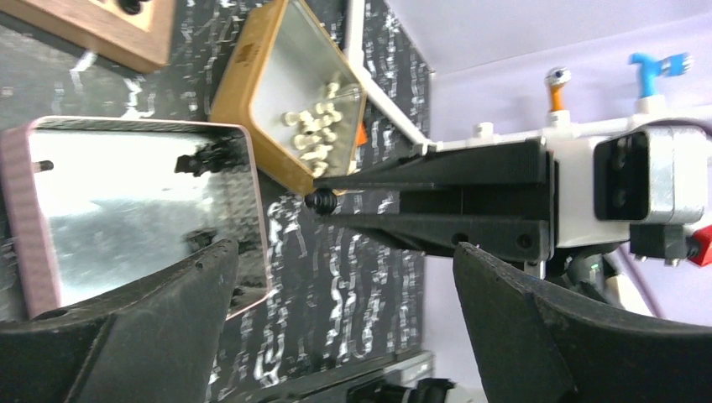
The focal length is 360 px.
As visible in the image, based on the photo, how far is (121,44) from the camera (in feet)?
0.897

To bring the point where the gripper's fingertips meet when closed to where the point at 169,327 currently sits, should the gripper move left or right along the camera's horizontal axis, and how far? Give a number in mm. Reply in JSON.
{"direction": "left", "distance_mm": 44}

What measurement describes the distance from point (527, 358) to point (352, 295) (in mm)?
518

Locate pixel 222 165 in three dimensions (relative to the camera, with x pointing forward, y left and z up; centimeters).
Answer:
(36.6, 12.8, 4.0)

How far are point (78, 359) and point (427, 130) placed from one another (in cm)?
94.2

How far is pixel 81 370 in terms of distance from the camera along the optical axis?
6.2cm

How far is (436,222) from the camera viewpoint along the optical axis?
0.199 metres

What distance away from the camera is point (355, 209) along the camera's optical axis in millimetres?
611

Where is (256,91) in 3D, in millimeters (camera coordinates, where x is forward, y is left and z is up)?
(347, 89, 109)

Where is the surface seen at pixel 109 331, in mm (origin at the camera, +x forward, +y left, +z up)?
(69, 46, -24)

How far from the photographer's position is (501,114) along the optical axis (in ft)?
2.906

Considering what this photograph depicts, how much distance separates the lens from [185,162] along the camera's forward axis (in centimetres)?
33.3

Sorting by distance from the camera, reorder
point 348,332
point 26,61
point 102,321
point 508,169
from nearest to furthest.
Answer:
point 102,321 < point 508,169 < point 26,61 < point 348,332

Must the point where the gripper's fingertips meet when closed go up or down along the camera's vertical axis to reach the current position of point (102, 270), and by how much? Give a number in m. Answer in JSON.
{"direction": "down", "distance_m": 0.033}

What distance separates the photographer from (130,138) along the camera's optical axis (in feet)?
0.973

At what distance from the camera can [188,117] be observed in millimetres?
348

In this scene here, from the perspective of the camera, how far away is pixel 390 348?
2.289 ft

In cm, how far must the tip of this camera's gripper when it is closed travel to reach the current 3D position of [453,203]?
10.0

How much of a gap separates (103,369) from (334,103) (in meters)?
0.509

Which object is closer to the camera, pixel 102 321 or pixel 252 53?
pixel 102 321

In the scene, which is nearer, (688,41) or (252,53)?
(252,53)

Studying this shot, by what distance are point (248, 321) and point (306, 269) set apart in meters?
0.115

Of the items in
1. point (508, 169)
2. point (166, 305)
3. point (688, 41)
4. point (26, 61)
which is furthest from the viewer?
point (688, 41)

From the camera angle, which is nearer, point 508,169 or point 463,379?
point 508,169

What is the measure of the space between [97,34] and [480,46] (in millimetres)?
860

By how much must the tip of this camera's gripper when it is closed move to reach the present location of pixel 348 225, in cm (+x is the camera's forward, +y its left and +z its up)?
(5.2, -0.2, 0.6)

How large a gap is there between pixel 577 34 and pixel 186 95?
88.4 centimetres
